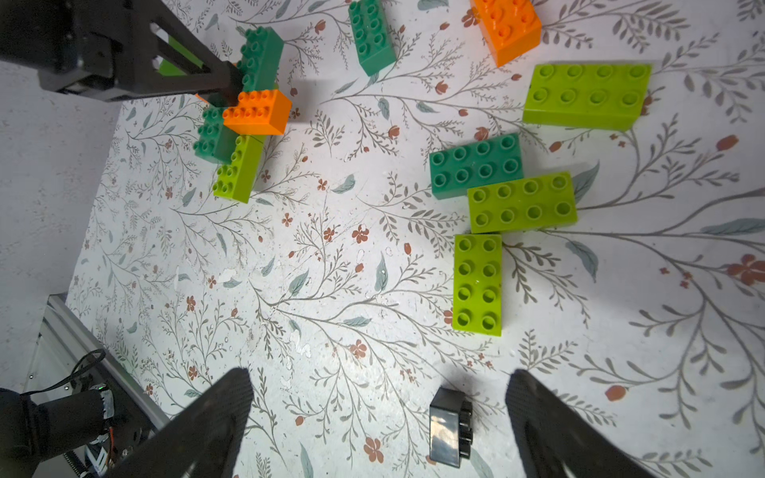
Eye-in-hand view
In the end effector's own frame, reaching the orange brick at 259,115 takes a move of 112 mm to the left, 69 mm up and 199 mm forward.
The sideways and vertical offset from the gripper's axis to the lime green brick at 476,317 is 65 mm to the right and 42 mm down.
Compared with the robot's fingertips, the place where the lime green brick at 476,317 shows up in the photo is higher.
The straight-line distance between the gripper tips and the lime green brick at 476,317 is 110 mm.
